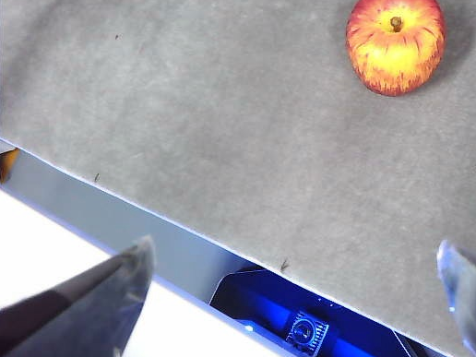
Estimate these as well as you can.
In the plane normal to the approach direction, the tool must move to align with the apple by 0.066 m to the right and 0.064 m up.
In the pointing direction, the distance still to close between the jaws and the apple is 0.185 m.
